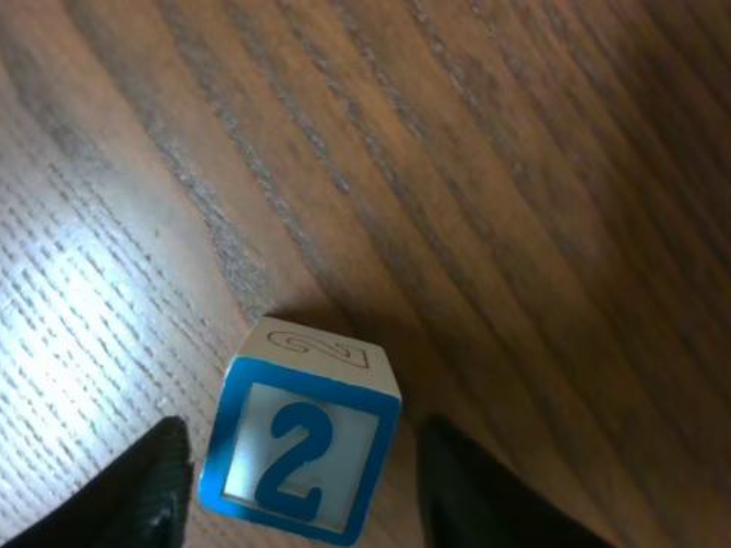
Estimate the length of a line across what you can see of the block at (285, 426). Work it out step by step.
True span ≈ 3.0 cm
Edges: (218, 409), (386, 452)
Span in pixels = sqrt((386 - 218)^2 + (452 - 409)^2) = 173 px
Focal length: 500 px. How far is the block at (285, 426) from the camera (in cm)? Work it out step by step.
Depth = focal length * true span / span in pixels = 500 * 3.0 / 173 = 8.7 cm
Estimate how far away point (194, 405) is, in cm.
11.6
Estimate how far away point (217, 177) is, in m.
0.110
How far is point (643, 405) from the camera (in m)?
0.110
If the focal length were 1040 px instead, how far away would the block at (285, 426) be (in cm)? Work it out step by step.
Depth = focal length * true span / span in pixels = 1040 * 3.0 / 173 = 18.0 cm
